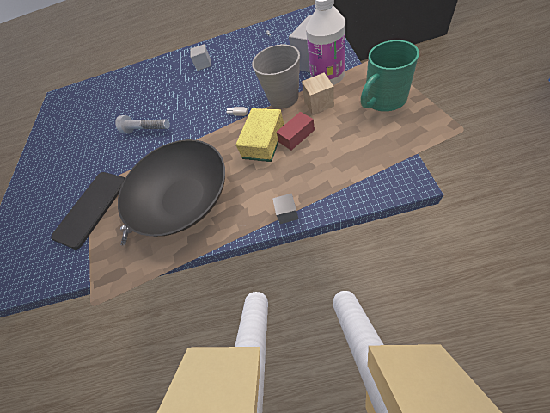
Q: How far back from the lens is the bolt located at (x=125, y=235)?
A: around 45.1 centimeters
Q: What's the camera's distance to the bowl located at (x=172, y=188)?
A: around 49.4 centimeters
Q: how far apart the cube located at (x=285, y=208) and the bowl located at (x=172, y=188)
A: around 22.8 centimeters
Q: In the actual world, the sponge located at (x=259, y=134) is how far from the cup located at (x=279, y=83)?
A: around 10.3 centimeters
